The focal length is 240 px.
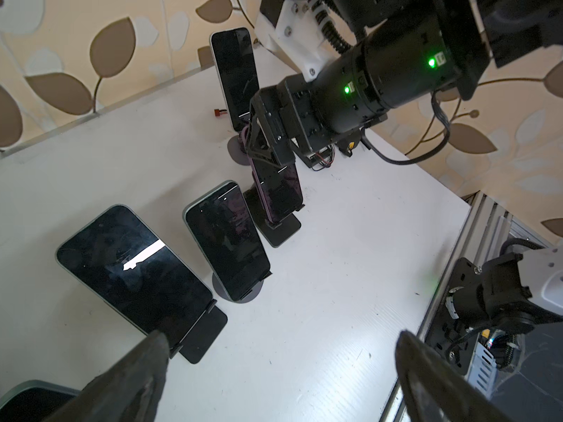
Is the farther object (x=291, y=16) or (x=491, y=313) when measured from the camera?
(x=491, y=313)

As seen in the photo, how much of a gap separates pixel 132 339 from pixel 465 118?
746 mm

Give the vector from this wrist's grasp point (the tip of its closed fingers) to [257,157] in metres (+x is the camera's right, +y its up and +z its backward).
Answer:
(-0.027, 0.108, -0.178)

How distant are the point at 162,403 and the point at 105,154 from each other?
0.401 meters

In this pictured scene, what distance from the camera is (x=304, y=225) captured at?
1.477ft

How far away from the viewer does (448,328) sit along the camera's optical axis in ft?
1.308

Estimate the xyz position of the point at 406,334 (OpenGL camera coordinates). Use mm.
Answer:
(47, -44, -89)

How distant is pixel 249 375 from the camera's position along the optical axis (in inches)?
12.93

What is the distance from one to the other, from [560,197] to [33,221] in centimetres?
98.8

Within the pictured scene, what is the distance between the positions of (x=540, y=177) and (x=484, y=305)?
344 millimetres

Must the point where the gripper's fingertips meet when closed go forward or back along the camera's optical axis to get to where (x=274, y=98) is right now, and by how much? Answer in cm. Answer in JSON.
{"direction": "forward", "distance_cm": 12.4}

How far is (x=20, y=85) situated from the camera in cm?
39.4

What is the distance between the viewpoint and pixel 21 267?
1.112ft

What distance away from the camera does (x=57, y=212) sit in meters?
0.381

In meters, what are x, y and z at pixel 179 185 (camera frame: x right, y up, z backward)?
(-0.190, 0.044, -0.442)

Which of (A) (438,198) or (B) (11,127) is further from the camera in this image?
(A) (438,198)

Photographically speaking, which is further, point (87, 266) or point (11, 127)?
point (11, 127)

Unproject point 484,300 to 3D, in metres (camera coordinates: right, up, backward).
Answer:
(0.316, -0.130, -0.365)

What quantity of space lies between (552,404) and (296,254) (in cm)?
47.3

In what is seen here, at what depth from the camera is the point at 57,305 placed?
12.83 inches

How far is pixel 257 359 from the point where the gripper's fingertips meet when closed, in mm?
289

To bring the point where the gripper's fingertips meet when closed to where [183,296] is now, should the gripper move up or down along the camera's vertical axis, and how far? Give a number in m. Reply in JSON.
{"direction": "down", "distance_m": 0.041}

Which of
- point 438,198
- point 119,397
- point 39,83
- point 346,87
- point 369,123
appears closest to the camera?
point 119,397

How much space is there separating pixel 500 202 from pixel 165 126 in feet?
2.630

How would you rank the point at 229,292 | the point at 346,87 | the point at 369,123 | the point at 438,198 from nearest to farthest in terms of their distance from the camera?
the point at 346,87, the point at 369,123, the point at 229,292, the point at 438,198

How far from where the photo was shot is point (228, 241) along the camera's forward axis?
285 millimetres

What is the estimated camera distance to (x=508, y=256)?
32.6cm
